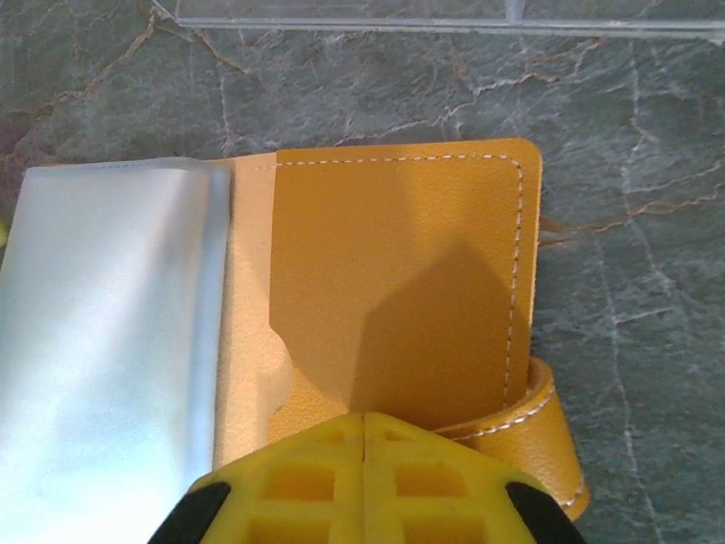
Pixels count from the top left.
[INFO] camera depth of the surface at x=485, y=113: 9.3 cm
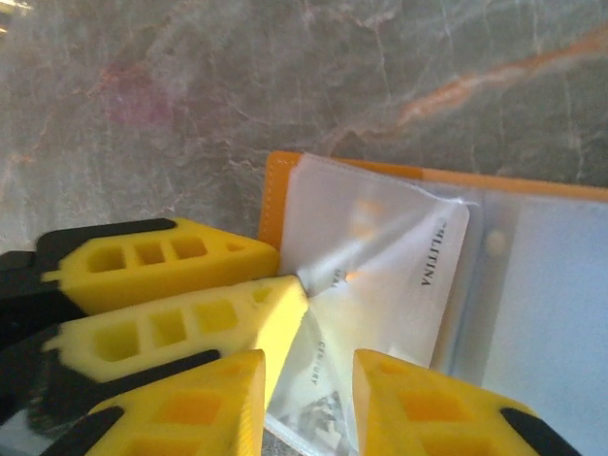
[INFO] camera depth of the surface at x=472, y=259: 9.5 cm
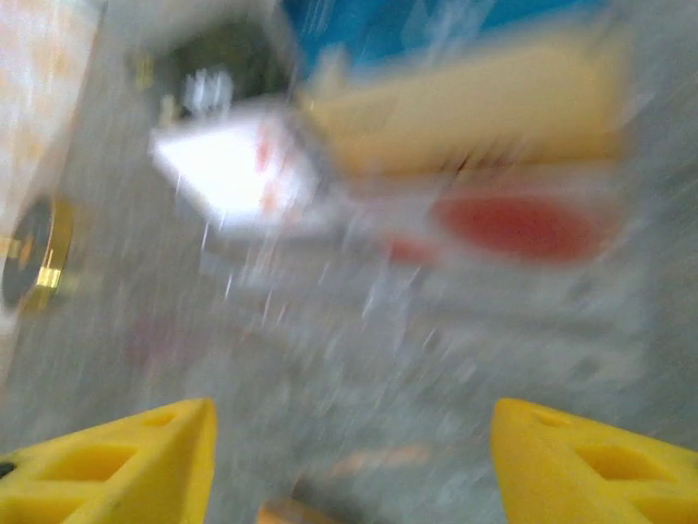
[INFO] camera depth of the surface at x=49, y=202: 51.4 cm
